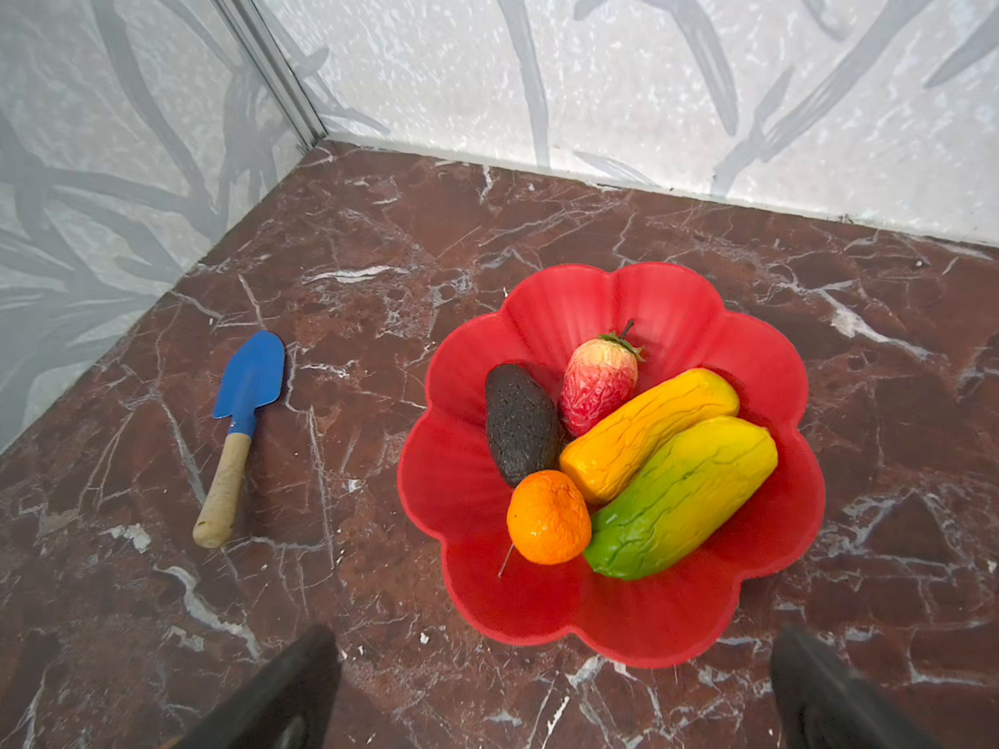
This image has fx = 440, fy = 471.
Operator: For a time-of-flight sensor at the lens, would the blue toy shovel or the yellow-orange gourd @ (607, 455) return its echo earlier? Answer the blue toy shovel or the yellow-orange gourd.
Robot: The yellow-orange gourd
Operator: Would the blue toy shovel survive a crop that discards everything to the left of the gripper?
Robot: No
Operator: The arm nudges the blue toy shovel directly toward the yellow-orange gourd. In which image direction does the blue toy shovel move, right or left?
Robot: Right
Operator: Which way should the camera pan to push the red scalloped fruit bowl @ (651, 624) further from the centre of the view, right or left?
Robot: Left
